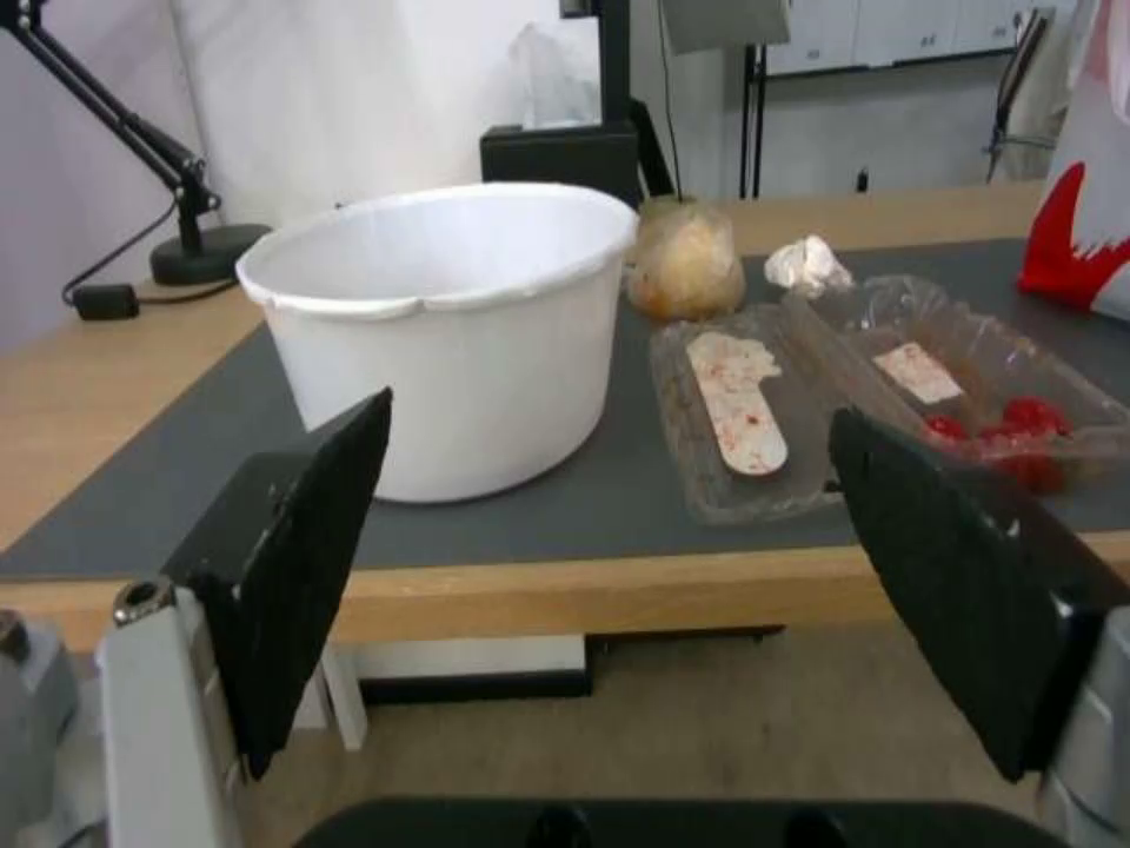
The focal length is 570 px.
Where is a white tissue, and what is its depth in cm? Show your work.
Position in the image: (802, 266)
Opposite edges: (773, 283), (836, 259)
Size in the image = √((836 − 773)² + (283 − 259)²) = 67 px
Physical size ≈ 5.9 cm
Depth = focal length × physical size / size in the image = 570 × 5.9 / 67 = 50.2 cm
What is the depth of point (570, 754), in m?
1.120
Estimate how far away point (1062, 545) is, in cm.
7.9
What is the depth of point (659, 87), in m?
3.074
